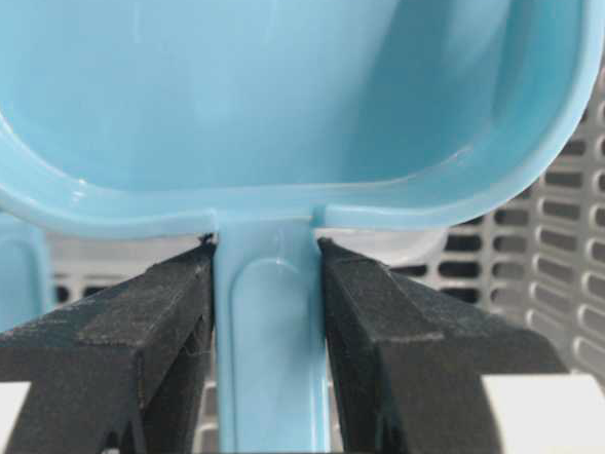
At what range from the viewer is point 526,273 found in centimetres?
33.3

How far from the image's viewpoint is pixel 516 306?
33.9cm

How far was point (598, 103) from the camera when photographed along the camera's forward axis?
27.9cm

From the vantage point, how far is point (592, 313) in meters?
0.286

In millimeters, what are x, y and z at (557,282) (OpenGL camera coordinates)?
(119, -26, -310)

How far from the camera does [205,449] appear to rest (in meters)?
0.282

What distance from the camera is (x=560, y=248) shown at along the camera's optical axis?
12.16 inches

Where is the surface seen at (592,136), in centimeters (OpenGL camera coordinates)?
(12.4, 3.9, -28.4)

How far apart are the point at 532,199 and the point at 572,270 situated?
1.77 inches

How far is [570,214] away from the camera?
0.989ft

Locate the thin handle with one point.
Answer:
(269,335)

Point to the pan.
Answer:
(273, 87)

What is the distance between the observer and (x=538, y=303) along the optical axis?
1.061ft

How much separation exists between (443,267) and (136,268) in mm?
167
